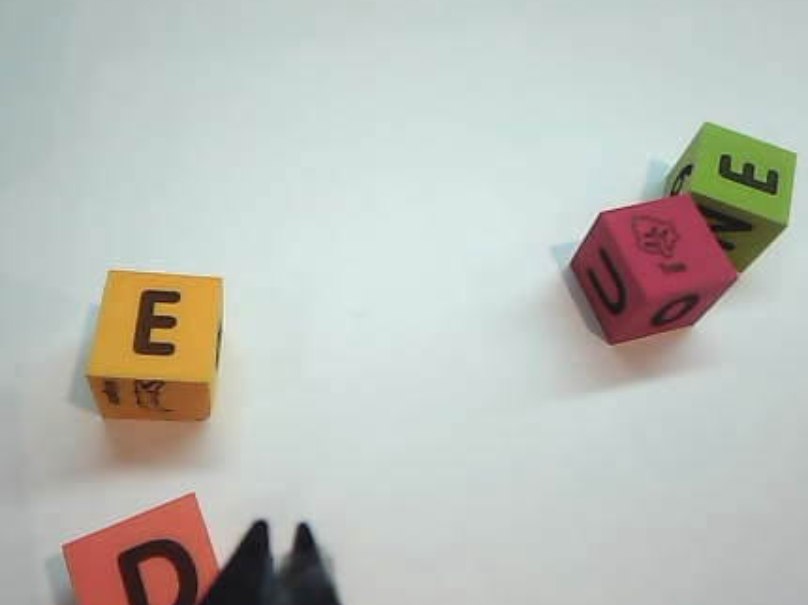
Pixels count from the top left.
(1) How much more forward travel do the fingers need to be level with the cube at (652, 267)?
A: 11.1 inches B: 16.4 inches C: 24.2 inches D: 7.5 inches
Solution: A: 11.1 inches
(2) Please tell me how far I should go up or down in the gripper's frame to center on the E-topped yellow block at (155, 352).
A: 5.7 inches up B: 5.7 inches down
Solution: B: 5.7 inches down
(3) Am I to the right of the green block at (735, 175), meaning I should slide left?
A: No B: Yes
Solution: A: No
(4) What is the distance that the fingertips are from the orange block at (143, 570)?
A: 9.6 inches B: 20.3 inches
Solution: A: 9.6 inches
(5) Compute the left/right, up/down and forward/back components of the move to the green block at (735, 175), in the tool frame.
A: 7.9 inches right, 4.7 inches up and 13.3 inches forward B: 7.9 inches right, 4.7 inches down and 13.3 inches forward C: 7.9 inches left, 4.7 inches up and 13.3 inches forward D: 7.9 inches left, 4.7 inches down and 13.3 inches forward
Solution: B: 7.9 inches right, 4.7 inches down and 13.3 inches forward
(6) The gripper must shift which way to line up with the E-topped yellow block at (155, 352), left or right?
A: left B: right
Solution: A: left
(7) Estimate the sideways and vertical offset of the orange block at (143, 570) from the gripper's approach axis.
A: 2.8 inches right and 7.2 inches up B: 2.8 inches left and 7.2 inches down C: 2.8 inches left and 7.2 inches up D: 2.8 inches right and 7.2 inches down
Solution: B: 2.8 inches left and 7.2 inches down
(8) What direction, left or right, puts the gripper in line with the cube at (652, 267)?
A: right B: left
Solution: A: right
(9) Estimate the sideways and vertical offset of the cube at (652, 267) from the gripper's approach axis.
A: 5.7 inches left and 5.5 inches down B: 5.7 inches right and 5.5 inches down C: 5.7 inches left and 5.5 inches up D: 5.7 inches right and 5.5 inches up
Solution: B: 5.7 inches right and 5.5 inches down
